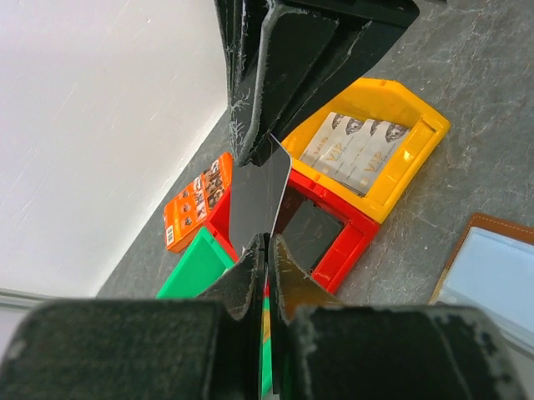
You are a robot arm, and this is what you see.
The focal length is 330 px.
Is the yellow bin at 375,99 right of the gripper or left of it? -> right
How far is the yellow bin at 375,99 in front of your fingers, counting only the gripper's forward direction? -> 8.8 inches
